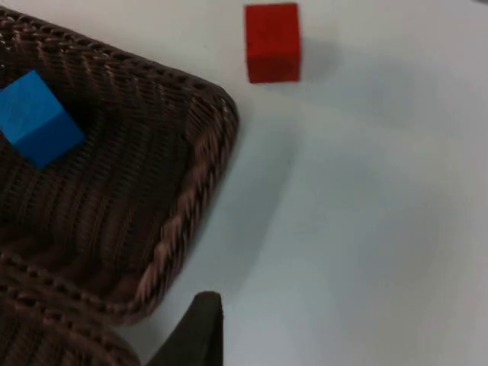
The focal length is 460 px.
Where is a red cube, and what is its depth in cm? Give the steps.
Pixel: (273, 43)
Edges: (245, 44), (300, 42)
Apparent span = sqrt((300 - 245)^2 + (44 - 42)^2) = 55 px
True span: about 4.7 cm
Depth = focal length * true span / apparent span = 460 * 4.7 / 55 = 39.3 cm
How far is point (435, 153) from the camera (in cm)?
41.2
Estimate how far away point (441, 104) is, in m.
0.424
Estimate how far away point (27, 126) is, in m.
0.370
